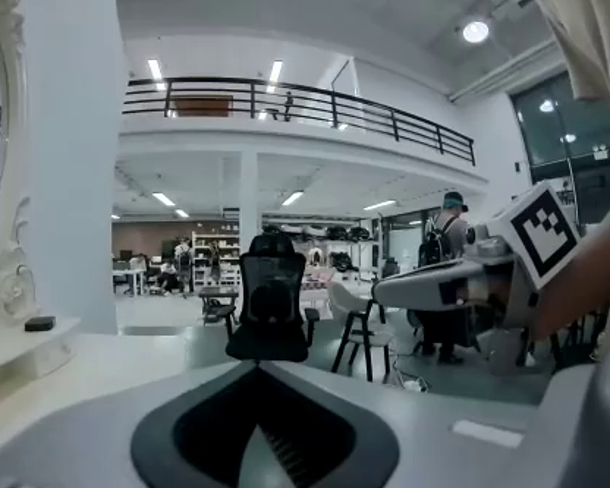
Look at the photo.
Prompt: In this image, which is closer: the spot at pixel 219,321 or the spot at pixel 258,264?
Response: the spot at pixel 258,264

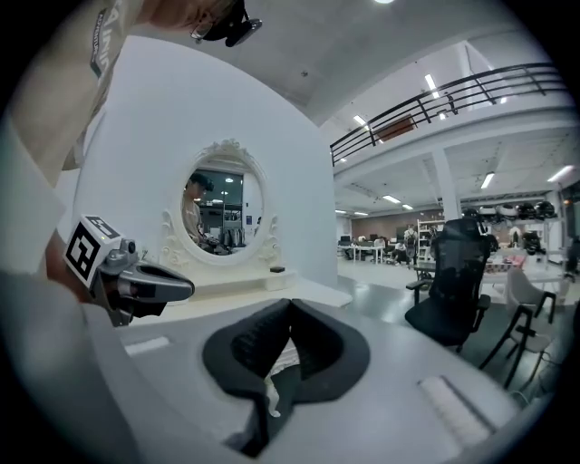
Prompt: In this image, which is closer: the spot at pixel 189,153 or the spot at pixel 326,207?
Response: the spot at pixel 189,153

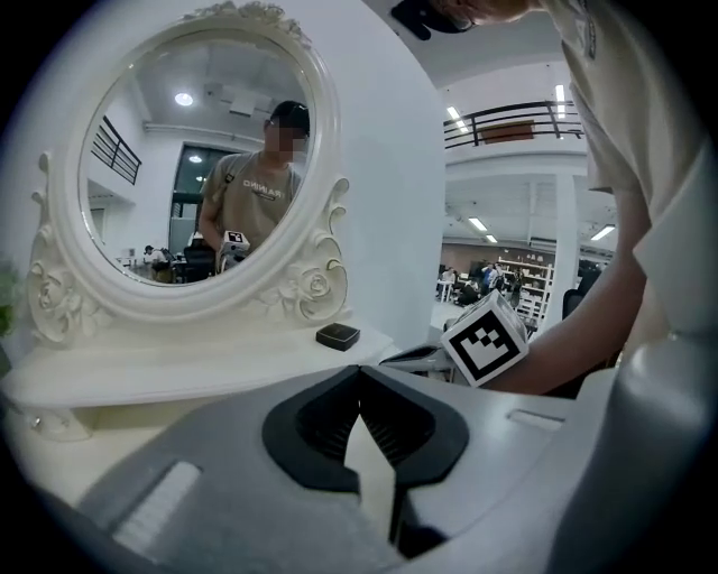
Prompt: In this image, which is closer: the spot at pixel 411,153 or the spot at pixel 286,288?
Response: the spot at pixel 286,288

